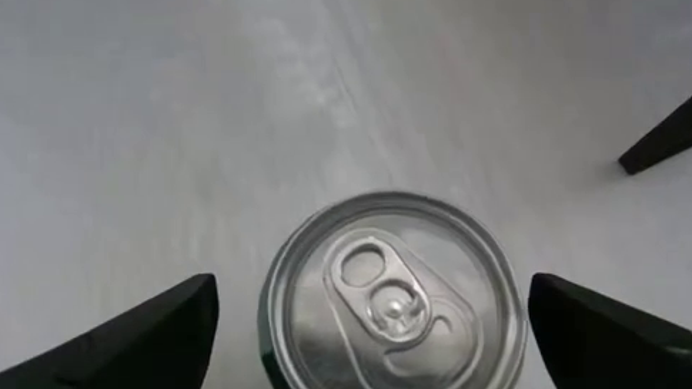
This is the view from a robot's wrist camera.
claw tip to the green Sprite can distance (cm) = 1.1
